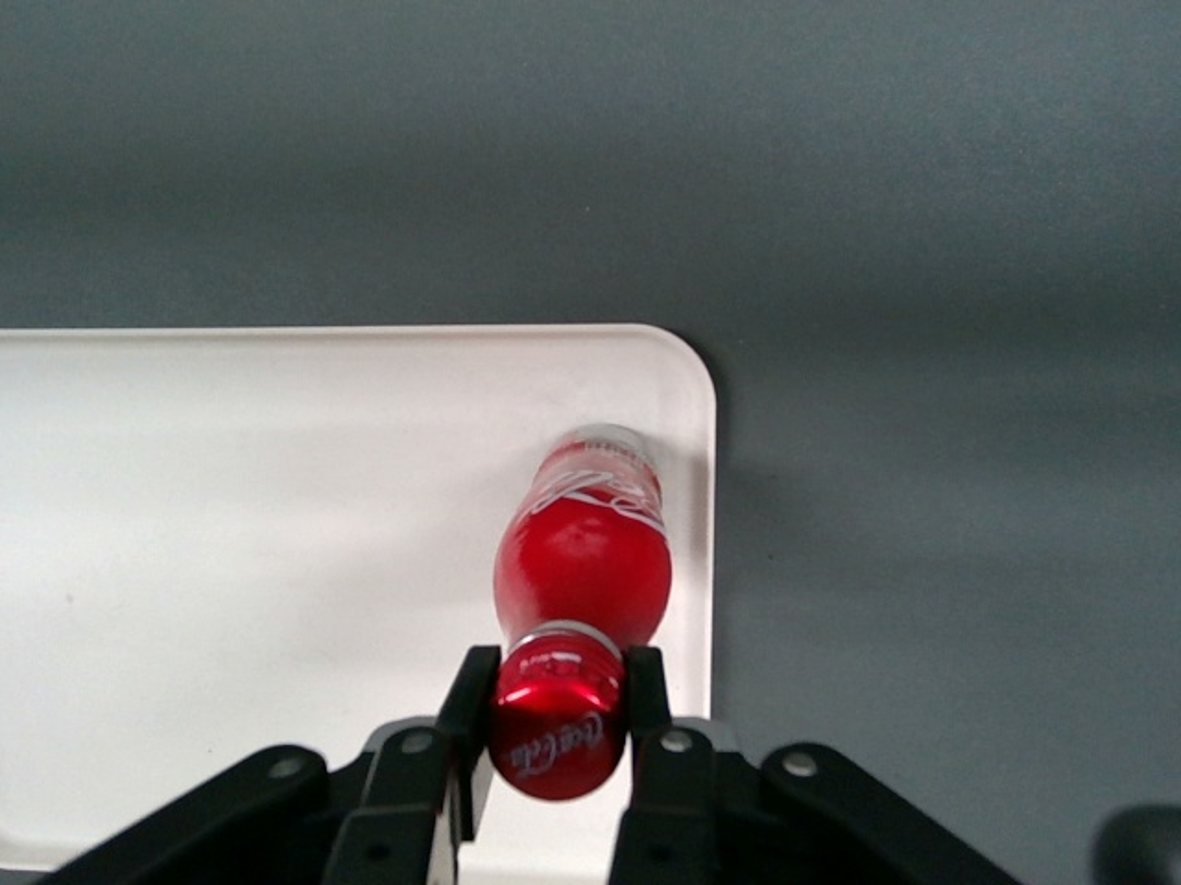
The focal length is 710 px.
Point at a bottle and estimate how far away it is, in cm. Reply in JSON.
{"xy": [584, 563], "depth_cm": 18.2}
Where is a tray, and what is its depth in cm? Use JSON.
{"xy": [251, 517], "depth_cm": 32.5}
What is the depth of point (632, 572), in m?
0.19
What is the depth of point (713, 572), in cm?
31.2
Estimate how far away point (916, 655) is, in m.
0.31
